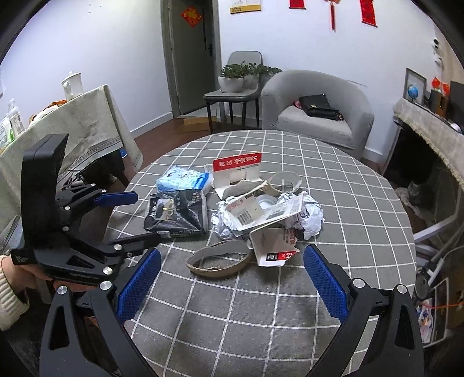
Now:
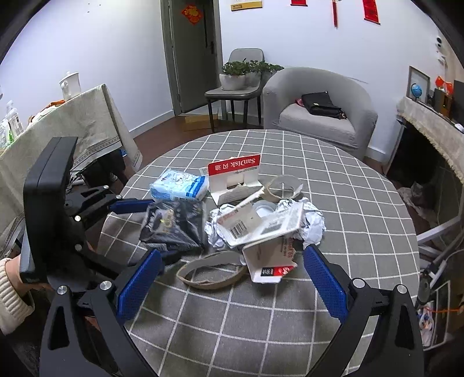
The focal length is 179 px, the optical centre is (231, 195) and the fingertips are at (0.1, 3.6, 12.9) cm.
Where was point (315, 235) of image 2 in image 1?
[315, 225]
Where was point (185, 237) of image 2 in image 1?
[187, 224]
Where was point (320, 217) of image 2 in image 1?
[319, 209]
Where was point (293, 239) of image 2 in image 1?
[294, 229]
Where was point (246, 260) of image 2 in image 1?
[253, 244]
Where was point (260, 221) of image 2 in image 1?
[263, 212]
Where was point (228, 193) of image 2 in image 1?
[232, 188]
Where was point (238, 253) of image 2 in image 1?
[244, 241]
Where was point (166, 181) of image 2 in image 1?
[172, 176]
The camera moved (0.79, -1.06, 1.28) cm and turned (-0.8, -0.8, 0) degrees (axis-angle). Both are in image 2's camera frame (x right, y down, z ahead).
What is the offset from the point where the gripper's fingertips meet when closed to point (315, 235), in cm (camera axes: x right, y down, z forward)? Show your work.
In image 1: (315, 225)
Lens distortion: too large to triangulate
Estimated depth ≈ 16.5 cm
Right of the camera ≈ 8.6 cm
Down from the camera ≈ 4.1 cm
From the fingertips = (right, down, depth) - fingertips = (8.6, 4.1, 16.5) - (0.1, 3.6, 12.9) = (8.5, 0.5, 3.6) cm
Would closing now pinch that exact spot? no
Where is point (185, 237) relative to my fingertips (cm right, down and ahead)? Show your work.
In image 1: (187, 224)
Lens distortion: too large to triangulate
Estimated depth ≈ 17.4 cm
Right of the camera ≈ -4.7 cm
Down from the camera ≈ 4.3 cm
From the fingertips = (right, down, depth) - fingertips = (-4.7, 4.3, 17.4) - (0.1, 3.6, 12.9) = (-4.8, 0.7, 4.5) cm
Would closing now pinch that exact spot? no
